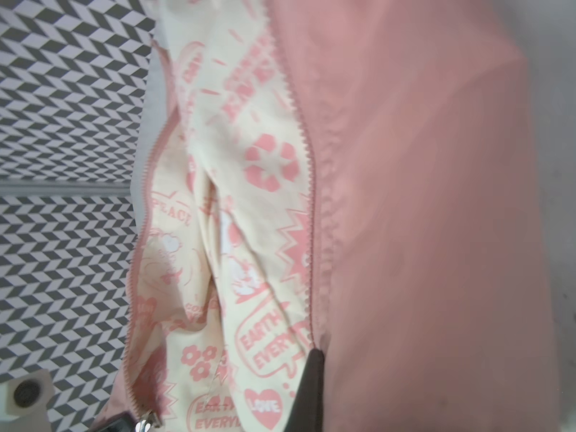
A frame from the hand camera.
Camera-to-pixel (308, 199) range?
97 millimeters
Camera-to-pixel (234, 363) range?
143 millimeters
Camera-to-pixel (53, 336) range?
647 millimeters
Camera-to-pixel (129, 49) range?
512 millimeters
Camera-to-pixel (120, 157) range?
766 millimeters
